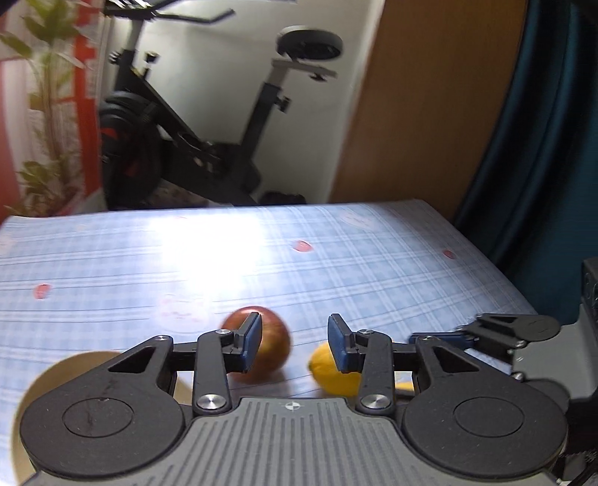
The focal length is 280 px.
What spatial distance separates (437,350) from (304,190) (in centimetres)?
116.4

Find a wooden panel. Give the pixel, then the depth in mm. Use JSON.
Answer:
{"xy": [430, 112], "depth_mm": 449}

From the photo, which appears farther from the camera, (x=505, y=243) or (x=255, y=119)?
(x=255, y=119)

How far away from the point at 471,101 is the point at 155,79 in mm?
1116

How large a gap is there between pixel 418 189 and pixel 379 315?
372 millimetres

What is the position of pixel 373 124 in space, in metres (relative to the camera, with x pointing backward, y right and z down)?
(-0.485, 0.146, -0.248)

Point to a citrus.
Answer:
[333,378]

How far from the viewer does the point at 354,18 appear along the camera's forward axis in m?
0.741

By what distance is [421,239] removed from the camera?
1.470 ft

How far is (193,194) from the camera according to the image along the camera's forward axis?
1.123 m

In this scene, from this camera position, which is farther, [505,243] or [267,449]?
[505,243]

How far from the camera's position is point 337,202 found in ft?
1.963

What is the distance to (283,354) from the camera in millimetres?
190

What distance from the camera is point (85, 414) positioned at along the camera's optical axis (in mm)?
44

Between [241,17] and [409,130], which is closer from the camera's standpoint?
[409,130]

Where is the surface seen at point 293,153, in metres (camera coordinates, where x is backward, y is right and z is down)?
(-1.102, -0.018, -0.409)

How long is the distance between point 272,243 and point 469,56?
0.518 m

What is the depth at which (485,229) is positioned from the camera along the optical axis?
1.713 feet

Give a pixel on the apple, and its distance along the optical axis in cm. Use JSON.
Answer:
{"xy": [269, 348], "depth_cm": 18.5}

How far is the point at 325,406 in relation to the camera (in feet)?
0.200

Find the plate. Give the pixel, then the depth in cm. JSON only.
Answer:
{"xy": [75, 363], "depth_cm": 15.4}
